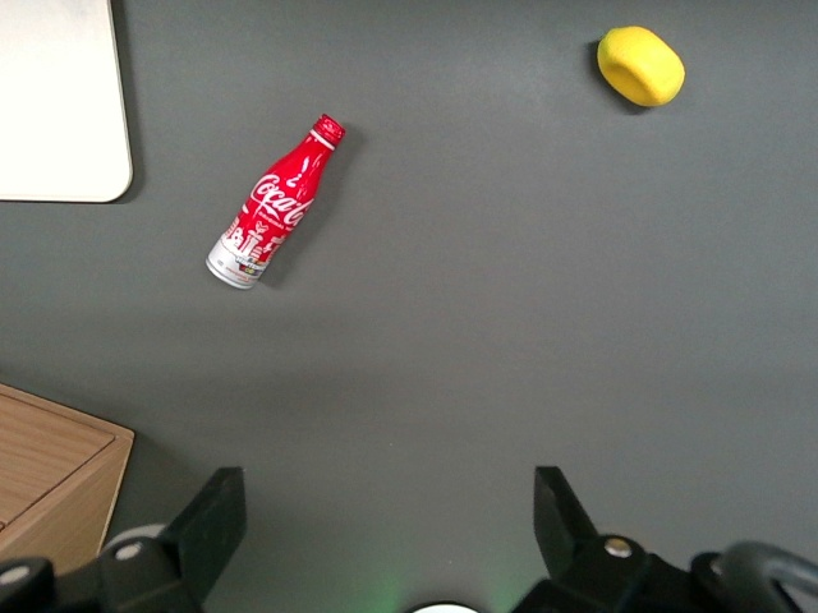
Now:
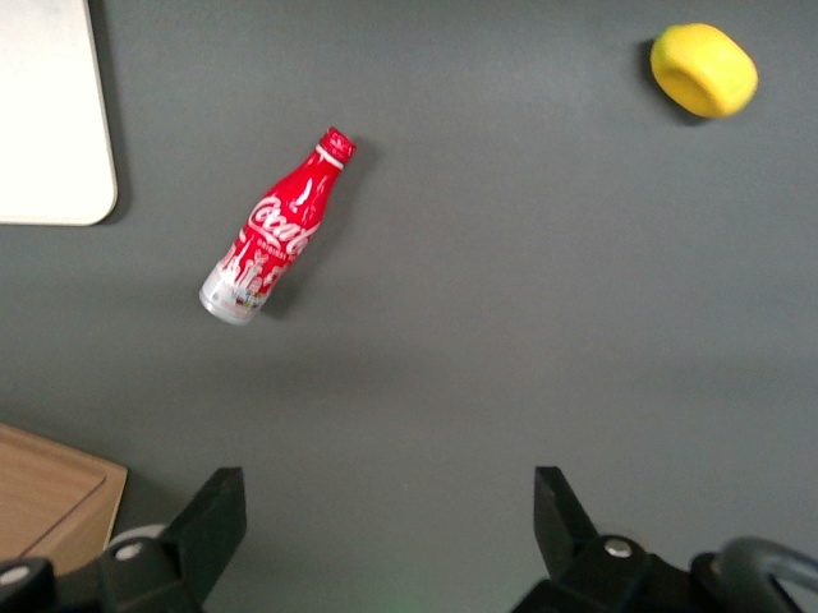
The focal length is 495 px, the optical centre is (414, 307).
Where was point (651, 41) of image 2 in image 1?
[597, 41]
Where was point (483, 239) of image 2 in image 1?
[458, 214]
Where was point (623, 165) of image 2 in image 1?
[577, 148]
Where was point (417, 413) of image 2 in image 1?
[401, 373]
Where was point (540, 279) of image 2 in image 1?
[508, 249]
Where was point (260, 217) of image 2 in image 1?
[261, 192]
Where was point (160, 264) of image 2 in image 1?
[169, 239]
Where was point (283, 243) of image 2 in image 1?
[281, 214]
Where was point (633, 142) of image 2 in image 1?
[585, 128]
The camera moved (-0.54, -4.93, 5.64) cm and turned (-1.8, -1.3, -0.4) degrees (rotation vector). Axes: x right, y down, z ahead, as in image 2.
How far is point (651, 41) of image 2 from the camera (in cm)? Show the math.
In image 1: (597, 41)
Lens distortion: small
Corrected for the turn = (597, 41) rotated by (1.8, 1.3, 0.4) degrees = (615, 19)
Disparity in x = 615 - 651 = -36 px
Pixels from centre = 615 - 414 = 201 px
Depth = (focal length * move right - pixels from centre * move ahead) / disparity = (495 * (-0.54) - 201 * 5.64) / (-36) = (-267.3 - 1133.64) / (-36) = -1400.94 / (-36) = 38.9 cm
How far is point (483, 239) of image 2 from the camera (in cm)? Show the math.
In image 1: (458, 214)
Lens distortion: small
Corrected for the turn = (458, 214) rotated by (1.8, 1.3, 0.4) degrees = (470, 198)
Disparity in y = 198 - 239 = -41 px
Pixels from centre = 198 - 307 = -109 px
Depth = (focal length * move down - pixels from centre * move ahead) / disparity = (495 * (-4.93) - (-109) * 5.64) / (-41) = (-2440.35 - (-614.76)) / (-41) = -1825.59 / (-41) = 44.5 cm
